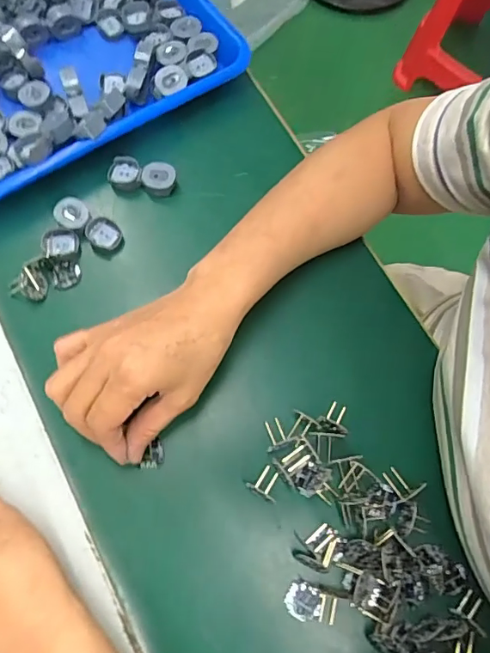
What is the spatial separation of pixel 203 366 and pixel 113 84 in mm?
287

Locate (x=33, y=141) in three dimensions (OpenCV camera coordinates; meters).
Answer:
(-0.172, -0.151, 0.398)

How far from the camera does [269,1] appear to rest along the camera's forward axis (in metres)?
1.402

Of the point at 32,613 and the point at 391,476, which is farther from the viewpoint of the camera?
the point at 391,476

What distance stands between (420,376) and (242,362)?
141mm

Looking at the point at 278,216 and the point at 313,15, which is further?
the point at 313,15

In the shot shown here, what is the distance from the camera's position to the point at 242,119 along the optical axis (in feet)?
1.487

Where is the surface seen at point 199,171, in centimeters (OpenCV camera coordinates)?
(-4.0, -13.7, 43.2)

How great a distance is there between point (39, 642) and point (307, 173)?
337 millimetres

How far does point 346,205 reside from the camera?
37.4 cm

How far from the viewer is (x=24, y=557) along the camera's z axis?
26.6 centimetres

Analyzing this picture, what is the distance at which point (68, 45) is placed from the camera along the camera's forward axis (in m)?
0.456

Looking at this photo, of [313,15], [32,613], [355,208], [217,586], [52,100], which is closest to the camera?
[32,613]

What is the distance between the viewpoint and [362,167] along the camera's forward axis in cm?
37.7

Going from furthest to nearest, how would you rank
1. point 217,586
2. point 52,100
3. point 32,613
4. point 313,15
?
point 313,15 > point 52,100 > point 217,586 > point 32,613

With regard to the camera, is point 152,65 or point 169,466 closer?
point 169,466

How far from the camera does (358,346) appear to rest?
0.391m

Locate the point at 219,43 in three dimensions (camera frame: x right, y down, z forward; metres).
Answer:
(-0.024, -0.263, 0.453)

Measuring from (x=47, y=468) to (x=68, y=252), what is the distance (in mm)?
167

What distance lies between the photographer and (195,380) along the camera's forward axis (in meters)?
0.319

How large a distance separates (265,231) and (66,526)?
0.247 meters

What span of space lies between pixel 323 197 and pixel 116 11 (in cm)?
28.8

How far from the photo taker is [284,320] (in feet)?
1.272
